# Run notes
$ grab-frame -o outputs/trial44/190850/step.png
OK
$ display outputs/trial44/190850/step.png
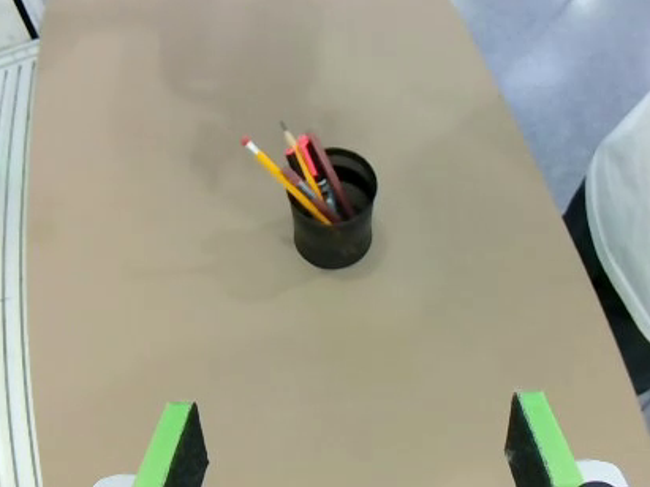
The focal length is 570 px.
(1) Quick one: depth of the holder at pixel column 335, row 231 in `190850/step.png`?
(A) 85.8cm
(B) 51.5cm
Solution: (B)
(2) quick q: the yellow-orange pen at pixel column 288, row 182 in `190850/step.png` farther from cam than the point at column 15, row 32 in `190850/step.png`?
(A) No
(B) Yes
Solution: (A)
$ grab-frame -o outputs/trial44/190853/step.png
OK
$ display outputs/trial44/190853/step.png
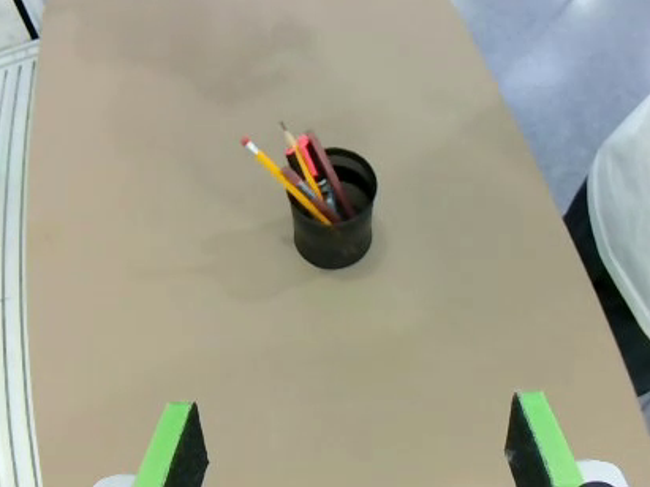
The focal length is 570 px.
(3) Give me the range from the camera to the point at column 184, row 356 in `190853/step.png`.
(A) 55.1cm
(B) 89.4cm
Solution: (A)
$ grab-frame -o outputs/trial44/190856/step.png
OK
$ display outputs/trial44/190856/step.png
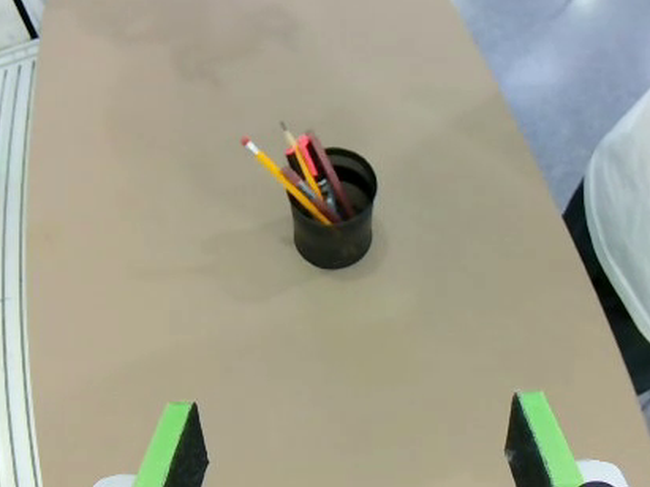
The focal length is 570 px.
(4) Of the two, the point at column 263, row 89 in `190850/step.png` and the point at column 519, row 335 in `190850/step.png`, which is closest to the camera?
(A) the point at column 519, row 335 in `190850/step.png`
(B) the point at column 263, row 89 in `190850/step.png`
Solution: (A)
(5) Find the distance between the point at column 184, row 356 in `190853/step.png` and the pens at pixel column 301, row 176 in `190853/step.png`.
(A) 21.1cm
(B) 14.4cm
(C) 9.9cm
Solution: (A)
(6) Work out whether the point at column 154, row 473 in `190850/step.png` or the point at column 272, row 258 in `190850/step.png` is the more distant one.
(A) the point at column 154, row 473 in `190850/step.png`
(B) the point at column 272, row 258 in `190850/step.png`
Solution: (B)
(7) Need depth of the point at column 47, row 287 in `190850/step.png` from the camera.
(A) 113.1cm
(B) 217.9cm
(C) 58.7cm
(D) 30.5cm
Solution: (C)
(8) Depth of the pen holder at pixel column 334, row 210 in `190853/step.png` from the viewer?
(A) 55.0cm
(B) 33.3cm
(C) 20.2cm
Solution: (A)
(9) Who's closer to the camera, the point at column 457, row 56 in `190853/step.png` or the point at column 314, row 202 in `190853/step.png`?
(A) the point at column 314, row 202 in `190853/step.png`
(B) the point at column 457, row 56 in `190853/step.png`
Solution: (A)
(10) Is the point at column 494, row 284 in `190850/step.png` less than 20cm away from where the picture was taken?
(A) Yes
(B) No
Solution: (B)
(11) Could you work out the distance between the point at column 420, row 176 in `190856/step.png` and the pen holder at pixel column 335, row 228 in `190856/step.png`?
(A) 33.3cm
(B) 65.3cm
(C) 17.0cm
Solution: (C)
